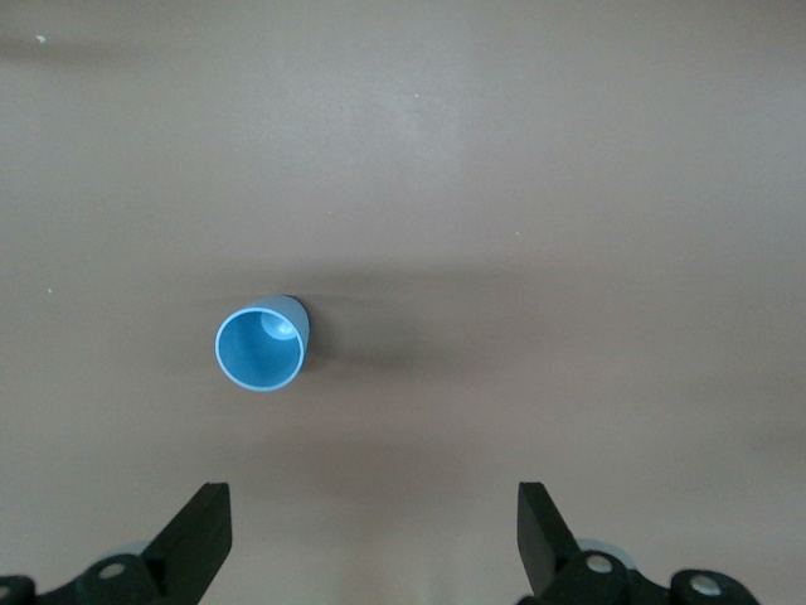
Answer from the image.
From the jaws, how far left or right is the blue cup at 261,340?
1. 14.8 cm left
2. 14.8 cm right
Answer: 1
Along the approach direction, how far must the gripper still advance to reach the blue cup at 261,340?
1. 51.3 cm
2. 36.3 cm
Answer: 2
